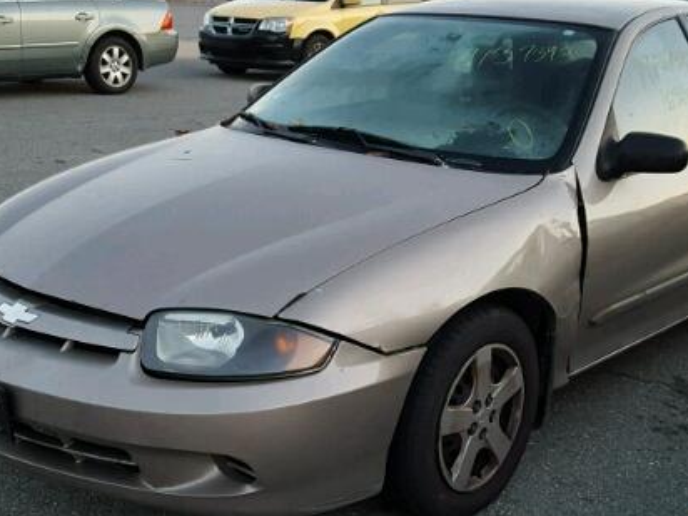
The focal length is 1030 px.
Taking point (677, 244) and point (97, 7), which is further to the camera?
point (97, 7)

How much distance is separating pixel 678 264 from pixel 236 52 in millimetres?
11541

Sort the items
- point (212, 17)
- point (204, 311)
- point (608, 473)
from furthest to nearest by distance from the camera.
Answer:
point (212, 17)
point (608, 473)
point (204, 311)

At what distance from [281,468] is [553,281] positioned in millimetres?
1128

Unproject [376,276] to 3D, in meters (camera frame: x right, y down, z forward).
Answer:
(0.09, 0.05, 2.74)

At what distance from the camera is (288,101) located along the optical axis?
416cm

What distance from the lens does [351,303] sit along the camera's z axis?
2664 millimetres

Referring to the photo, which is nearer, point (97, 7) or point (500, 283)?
point (500, 283)

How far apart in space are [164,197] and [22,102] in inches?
355

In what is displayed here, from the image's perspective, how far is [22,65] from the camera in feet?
37.6

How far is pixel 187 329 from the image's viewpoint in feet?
8.60

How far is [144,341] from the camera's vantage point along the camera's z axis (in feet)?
8.58

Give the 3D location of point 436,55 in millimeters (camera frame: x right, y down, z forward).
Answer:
(360, -784, 4004)

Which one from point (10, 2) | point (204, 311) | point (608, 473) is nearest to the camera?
point (204, 311)

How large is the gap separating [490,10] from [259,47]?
1055 centimetres

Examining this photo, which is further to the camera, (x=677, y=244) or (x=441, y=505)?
(x=677, y=244)

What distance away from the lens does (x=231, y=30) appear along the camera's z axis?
48.3 ft

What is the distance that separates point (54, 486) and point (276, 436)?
1024 mm

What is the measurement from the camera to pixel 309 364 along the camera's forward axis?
8.46ft

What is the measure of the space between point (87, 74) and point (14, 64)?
1.15 metres

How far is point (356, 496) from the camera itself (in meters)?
2.77

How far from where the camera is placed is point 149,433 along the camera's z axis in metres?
2.54

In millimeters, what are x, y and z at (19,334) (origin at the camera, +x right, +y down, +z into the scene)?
(-867, 205, 2776)
